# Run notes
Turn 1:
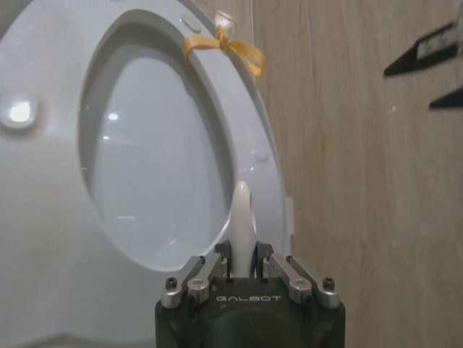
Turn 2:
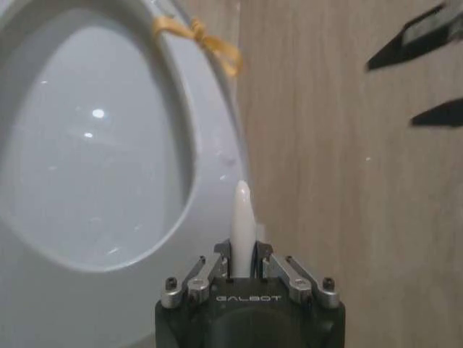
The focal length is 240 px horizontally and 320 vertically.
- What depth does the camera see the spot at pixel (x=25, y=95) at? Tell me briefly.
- It's roughly 24.6 cm from the lens.
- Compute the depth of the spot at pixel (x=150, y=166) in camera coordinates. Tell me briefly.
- Somewhere near 32.0 cm.
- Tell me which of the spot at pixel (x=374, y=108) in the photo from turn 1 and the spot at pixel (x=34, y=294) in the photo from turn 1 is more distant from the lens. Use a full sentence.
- It's the spot at pixel (x=374, y=108) in the photo from turn 1.
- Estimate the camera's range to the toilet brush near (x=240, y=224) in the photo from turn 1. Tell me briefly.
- The depth is 18.9 cm.
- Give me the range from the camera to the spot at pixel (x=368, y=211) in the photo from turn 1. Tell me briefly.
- 58.9 cm from the camera.
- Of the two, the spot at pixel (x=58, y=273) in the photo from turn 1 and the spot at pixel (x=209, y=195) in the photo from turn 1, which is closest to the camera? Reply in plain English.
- Going with the spot at pixel (x=58, y=273) in the photo from turn 1.
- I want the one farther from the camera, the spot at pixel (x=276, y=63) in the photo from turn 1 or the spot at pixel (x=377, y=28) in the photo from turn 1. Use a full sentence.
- The spot at pixel (x=276, y=63) in the photo from turn 1 is the farther one.
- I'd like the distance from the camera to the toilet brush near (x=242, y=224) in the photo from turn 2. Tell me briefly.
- The depth is 18.7 cm.
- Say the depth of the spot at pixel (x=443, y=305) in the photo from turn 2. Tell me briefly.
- Somewhere near 40.3 cm.
